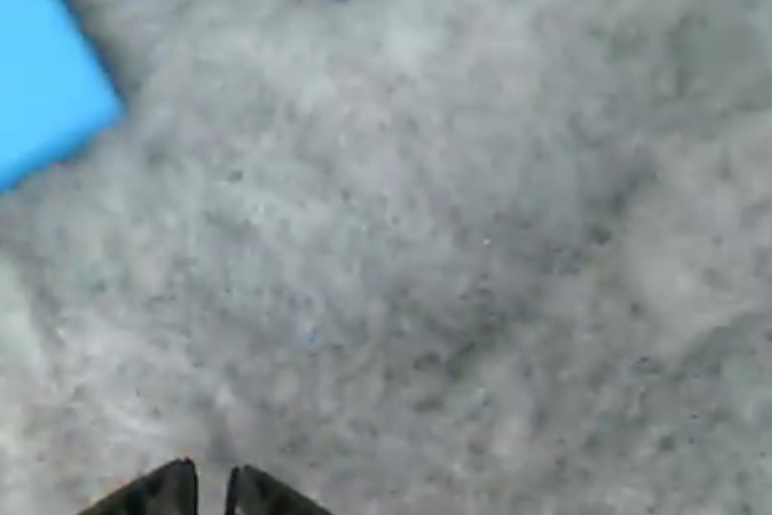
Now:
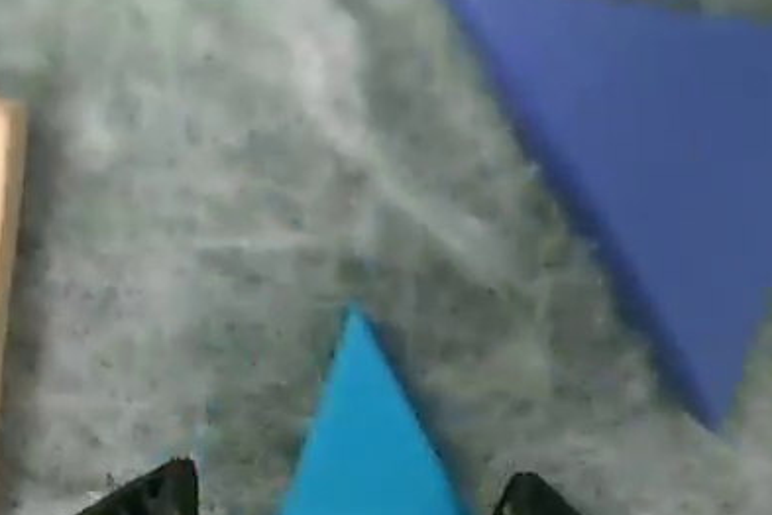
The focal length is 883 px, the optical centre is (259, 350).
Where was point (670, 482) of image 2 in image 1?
[327, 68]
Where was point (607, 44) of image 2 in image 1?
out of view
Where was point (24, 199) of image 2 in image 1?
out of view
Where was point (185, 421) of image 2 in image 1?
out of view
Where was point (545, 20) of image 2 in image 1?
out of view
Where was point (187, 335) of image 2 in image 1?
out of view
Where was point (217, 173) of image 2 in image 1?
out of view
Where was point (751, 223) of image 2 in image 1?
out of view
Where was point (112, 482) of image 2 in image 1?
out of view
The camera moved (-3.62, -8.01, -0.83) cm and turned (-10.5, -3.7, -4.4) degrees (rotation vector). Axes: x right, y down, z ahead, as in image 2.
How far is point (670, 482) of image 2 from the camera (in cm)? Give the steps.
In image 1: (327, 68)
Lens distortion: small
Corrected for the turn = (327, 68) rotated by (10.5, 3.7, 4.4) degrees = (423, -118)
Parallax in y = -118 − 482 = -600 px
Pixels from centre = -118 − 350 = -468 px
Depth = (focal length × move down − pixels from centre × move ahead) / parallax = (883 × (-8.01) − (-468) × (-0.83)) / (-600) = (-7072.83 − 388.44) / (-600) = -7461.27 / (-600) = 12.4 cm
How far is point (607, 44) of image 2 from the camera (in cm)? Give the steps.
In image 1: out of view, so can't triangulate
Depth ≈ 10.1 cm
